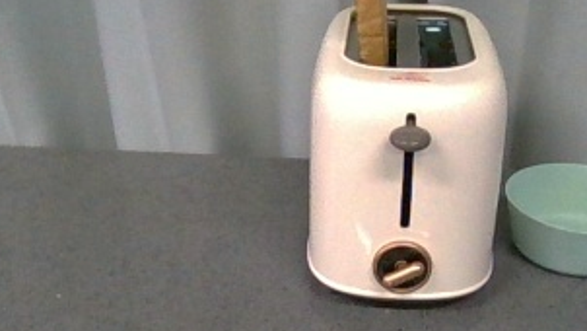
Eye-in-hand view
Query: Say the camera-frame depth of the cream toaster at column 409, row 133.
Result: 462 mm.
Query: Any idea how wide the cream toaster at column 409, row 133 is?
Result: 123 mm.
